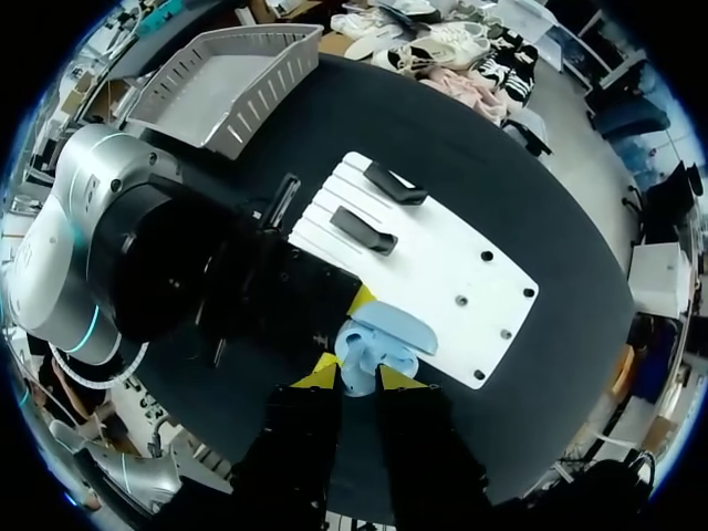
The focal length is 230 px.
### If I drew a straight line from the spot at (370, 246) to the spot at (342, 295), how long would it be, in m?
0.112

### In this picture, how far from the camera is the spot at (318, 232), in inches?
9.8

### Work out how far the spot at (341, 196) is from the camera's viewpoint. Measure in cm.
24.7

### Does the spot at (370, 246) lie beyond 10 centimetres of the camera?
yes

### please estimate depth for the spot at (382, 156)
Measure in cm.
25.4

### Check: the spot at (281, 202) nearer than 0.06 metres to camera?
no

